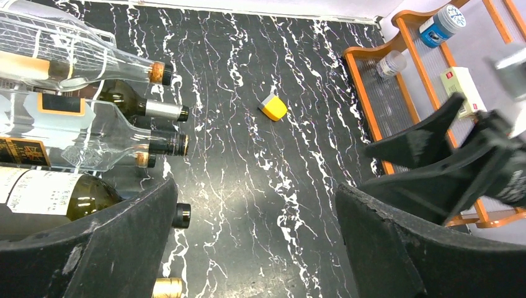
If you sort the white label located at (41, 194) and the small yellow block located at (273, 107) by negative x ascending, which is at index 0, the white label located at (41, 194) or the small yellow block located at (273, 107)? the small yellow block
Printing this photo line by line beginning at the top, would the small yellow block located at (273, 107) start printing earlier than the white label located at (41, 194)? yes
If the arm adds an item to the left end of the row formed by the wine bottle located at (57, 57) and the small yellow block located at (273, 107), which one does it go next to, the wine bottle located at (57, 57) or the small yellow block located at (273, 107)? the wine bottle
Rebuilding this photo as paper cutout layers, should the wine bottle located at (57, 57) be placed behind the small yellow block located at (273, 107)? no
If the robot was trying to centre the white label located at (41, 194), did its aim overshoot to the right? yes
